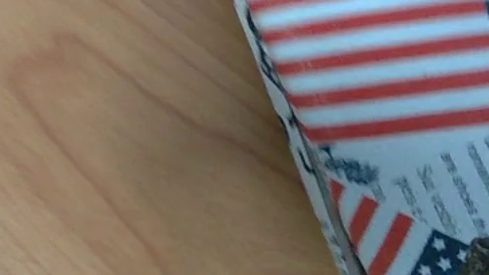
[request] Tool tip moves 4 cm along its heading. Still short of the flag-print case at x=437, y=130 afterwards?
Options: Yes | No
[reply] No
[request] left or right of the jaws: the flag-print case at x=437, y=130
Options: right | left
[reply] right
